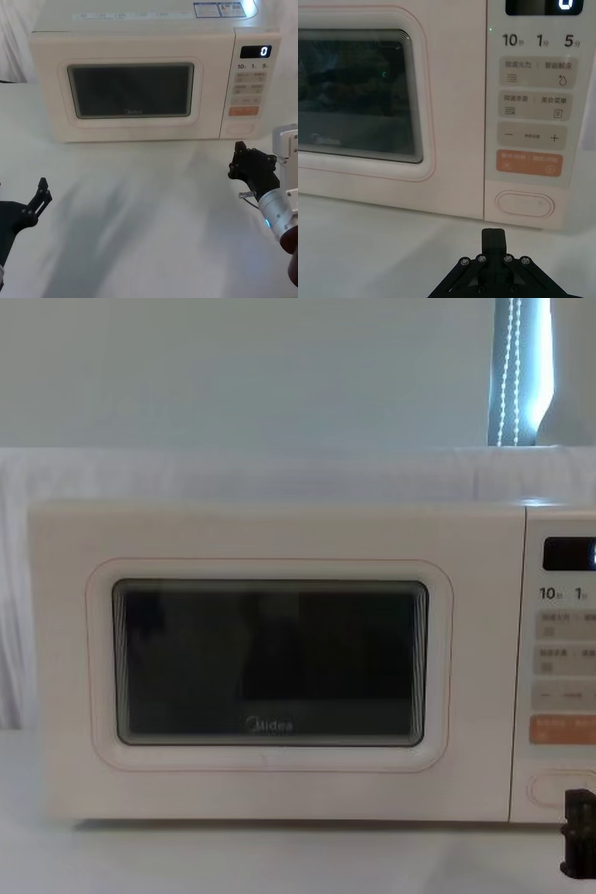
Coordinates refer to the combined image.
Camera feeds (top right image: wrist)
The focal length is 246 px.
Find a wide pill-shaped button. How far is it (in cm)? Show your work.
Position in the image: (524, 203)
Endpoints: (495, 201), (554, 207)
Apparent size = √((554 − 495)² + (207 − 201)²) = 59 px
Physical size ≈ 5.7 cm
Depth = focal length × physical size / apparent size = 246 × 5.7 / 59 = 23.8 cm
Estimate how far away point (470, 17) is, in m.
0.180
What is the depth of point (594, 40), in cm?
17.1
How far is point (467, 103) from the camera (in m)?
0.209
